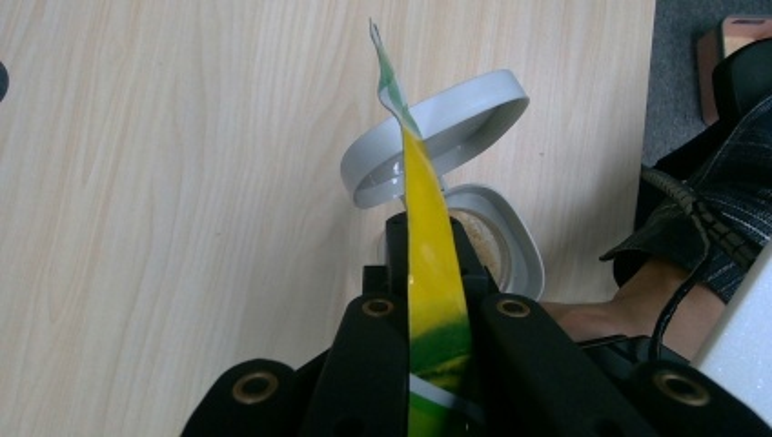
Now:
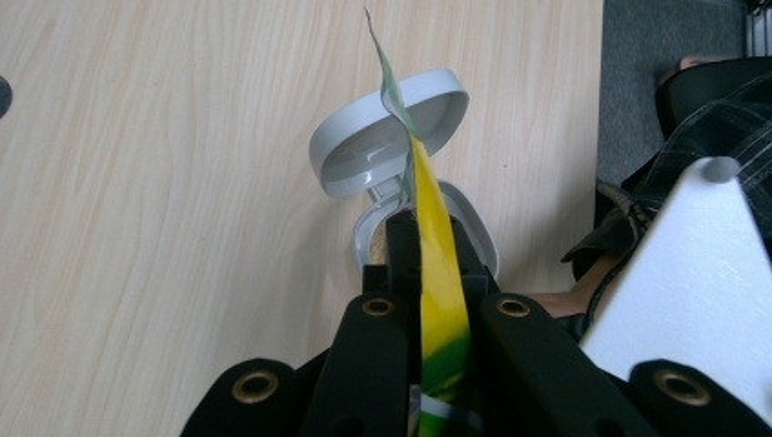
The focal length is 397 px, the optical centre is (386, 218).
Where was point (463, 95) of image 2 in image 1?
[525, 100]
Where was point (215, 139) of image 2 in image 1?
[227, 125]
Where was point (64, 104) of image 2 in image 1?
[64, 88]
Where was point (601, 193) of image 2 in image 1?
[649, 183]
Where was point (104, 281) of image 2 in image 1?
[118, 279]
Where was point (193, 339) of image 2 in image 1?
[212, 339]
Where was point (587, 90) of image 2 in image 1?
[635, 67]
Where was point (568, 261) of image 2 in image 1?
[608, 260]
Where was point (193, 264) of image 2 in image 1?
[209, 262]
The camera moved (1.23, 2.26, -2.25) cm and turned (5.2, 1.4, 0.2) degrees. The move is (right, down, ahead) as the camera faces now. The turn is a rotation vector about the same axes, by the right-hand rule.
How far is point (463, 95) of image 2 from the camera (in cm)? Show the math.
In image 1: (525, 100)
Lens distortion: small
Without the rotation = (525, 100) rotated by (-5.2, -1.4, -0.2) degrees = (511, 139)
Disparity in x = 511 − 463 = 48 px
Pixels from centre = 511 − 386 = 125 px
Depth = (focal length × move right − pixels from centre × move ahead) ÷ disparity = (397 × 1.23 − 125 × (-2.25)) ÷ 48 = (488.31 − (-281.25)) ÷ 48 = 769.56 ÷ 48 = 16.0 cm
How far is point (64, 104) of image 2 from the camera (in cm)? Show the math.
In image 1: (64, 88)
Lens distortion: small
Without the rotation = (64, 88) rotated by (-5.2, -1.4, -0.2) degrees = (56, 126)
Disparity in y = 126 − 104 = 22 px
Pixels from centre = 126 − 218 = -92 px
Depth = (focal length × move down − pixels from centre × move ahead) ÷ disparity = (397 × 2.26 − (-92) × (-2.25)) ÷ 22 = (897.22 − 207) ÷ 22 = 690.22 ÷ 22 = 31.4 cm
